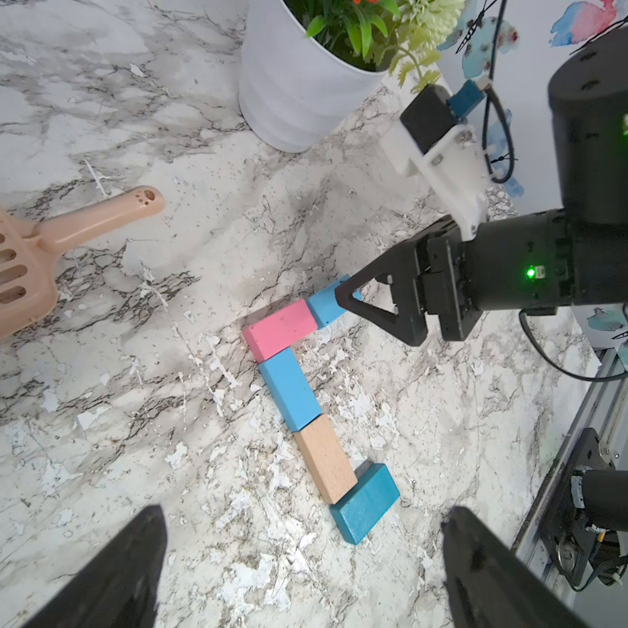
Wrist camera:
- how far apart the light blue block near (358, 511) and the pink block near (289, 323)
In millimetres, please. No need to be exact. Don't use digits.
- one hundred fifty-three millimetres
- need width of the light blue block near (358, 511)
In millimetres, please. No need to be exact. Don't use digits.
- thirty-five millimetres
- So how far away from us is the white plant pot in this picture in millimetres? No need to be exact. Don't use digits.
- two hundred ninety-two millimetres
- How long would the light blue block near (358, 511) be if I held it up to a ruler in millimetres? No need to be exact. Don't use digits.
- sixty-one millimetres
